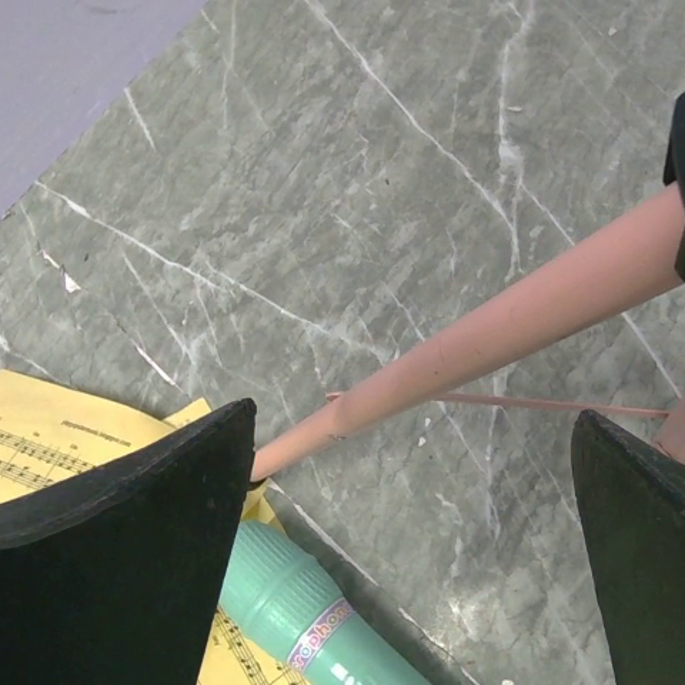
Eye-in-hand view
Input: Does the yellow sheet music lie left or right of the jaws? Format: JSON
Output: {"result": "left"}
Input: Does the mint-green tube lie left or right of the jaws? Format: JSON
Output: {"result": "left"}
Input: Quick check: fingertips to the yellow sheet music, along the approach axis, how far? [inches] Format: JSON
Output: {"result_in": 4.0}
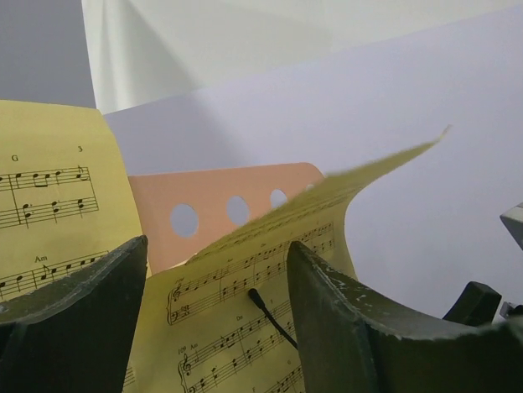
Input: Does the page at x=6, y=207 lie left or right of the jaws? Format: JSON
Output: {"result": "left"}
Input: Quick check: fingertips to the page at x=6, y=207, along the approach axis, how far? [inches] Format: JSON
Output: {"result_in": 0.7}
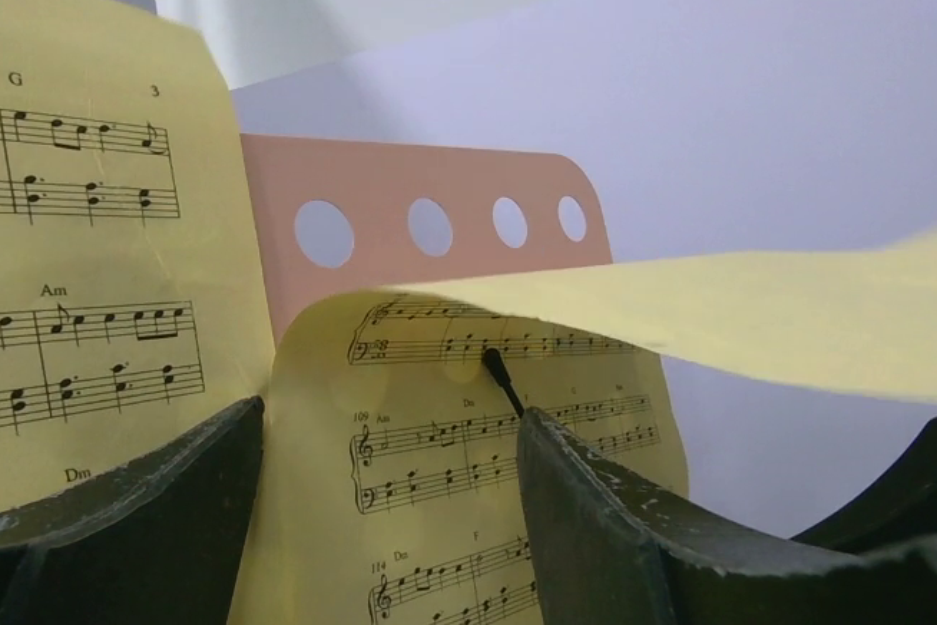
Input: Does the page at x=37, y=311 lie left or right of the jaws? Format: JSON
Output: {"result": "left"}
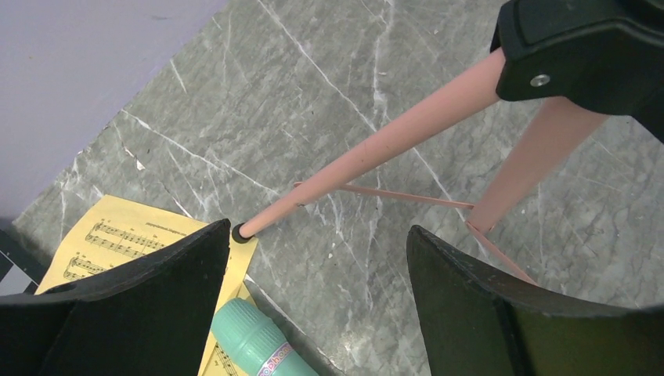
Input: Does the yellow sheet music at x=123, y=229 lie left or right of the jaws? Format: JSON
Output: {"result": "left"}
